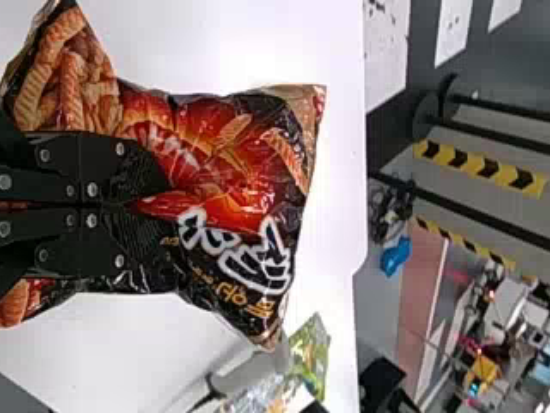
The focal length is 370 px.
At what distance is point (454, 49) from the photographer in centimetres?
238.4

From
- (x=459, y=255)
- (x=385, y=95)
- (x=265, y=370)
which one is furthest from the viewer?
(x=459, y=255)

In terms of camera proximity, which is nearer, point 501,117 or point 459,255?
point 501,117

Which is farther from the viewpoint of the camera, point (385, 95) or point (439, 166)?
point (439, 166)

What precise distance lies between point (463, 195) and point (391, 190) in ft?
1.54

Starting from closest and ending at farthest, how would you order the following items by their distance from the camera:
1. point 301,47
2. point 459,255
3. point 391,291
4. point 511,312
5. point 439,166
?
1. point 301,47
2. point 439,166
3. point 391,291
4. point 459,255
5. point 511,312

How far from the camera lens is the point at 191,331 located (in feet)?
1.81

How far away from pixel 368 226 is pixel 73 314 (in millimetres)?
2276

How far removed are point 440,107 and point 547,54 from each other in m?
2.35

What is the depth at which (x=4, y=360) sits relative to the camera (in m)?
0.38

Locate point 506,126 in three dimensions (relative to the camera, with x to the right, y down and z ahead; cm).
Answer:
(171.5, -59.4, 271.0)

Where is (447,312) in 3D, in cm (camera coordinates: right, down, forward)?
(265.2, 162.5, 565.1)

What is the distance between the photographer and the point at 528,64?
3574mm

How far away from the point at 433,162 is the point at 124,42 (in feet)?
8.11

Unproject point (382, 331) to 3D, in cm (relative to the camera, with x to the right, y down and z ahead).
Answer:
(107.8, 125.1, 371.2)

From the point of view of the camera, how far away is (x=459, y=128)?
7.266ft

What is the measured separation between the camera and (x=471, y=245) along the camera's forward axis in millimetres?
2584

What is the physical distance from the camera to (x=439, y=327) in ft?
18.54

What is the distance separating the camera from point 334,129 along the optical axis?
592 mm

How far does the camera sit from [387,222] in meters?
2.57

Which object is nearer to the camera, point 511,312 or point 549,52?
point 549,52

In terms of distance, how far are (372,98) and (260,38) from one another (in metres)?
1.67

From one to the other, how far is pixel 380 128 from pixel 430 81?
53.4 centimetres
